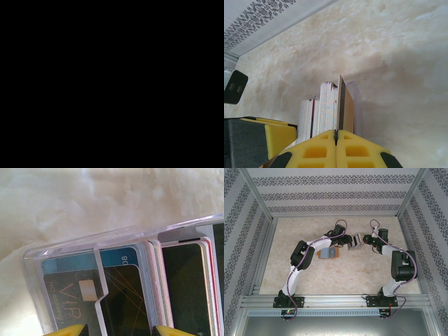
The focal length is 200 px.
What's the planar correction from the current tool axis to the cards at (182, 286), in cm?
right by 3.5 and up by 1.1

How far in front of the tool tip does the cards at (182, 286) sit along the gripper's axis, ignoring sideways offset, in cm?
2.5

